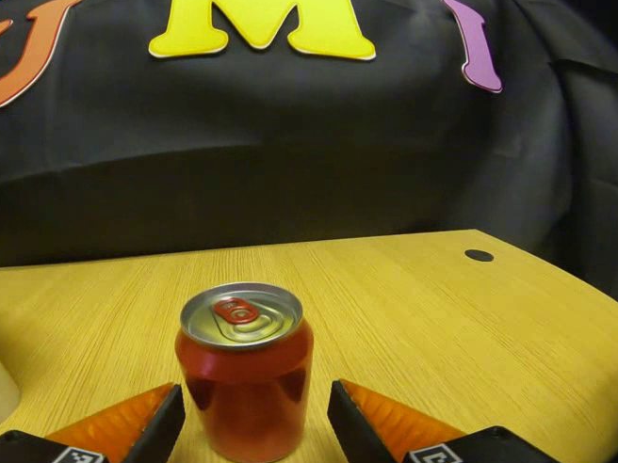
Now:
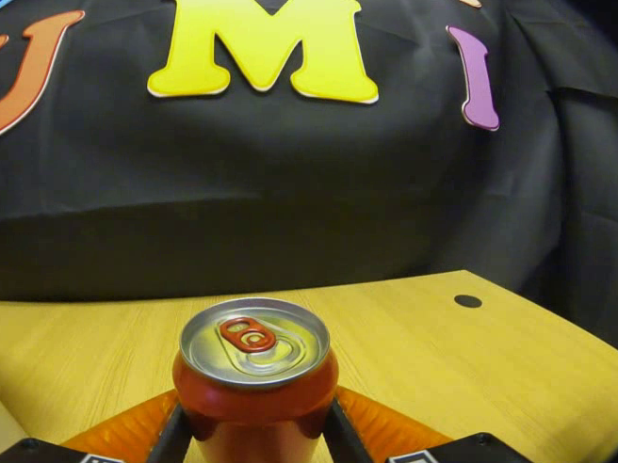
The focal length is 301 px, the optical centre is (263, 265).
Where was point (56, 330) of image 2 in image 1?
[59, 287]
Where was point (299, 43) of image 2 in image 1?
[294, 8]
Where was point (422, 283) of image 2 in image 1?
[432, 238]
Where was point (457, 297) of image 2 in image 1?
[468, 252]
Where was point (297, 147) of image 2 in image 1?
[297, 98]
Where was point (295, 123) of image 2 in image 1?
[293, 77]
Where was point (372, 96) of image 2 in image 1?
[369, 53]
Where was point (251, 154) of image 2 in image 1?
[251, 106]
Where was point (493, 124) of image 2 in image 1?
[495, 86]
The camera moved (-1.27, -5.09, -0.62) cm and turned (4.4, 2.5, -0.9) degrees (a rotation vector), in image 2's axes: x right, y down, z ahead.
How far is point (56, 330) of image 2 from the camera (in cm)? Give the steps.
In image 1: (59, 287)
Lens distortion: too large to triangulate
Depth ≈ 36.7 cm
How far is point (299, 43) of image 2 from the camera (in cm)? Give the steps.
In image 1: (294, 8)
Lens distortion: too large to triangulate
Depth ≈ 33.9 cm
